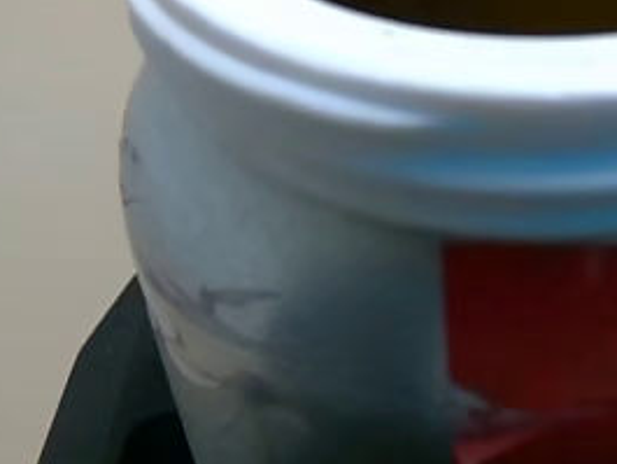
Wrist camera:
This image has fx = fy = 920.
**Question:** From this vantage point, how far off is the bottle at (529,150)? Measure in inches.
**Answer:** 2.0 inches

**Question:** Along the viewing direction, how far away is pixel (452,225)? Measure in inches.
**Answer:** 2.2 inches

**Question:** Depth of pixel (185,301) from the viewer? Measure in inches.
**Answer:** 2.7 inches

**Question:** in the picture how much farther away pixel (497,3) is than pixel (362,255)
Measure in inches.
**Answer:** 1.2 inches

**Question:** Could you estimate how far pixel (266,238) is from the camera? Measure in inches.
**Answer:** 2.4 inches

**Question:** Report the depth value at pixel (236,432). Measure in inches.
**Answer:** 2.9 inches

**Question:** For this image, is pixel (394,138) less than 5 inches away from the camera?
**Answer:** Yes

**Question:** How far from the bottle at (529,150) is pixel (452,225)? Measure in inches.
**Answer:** 0.3 inches

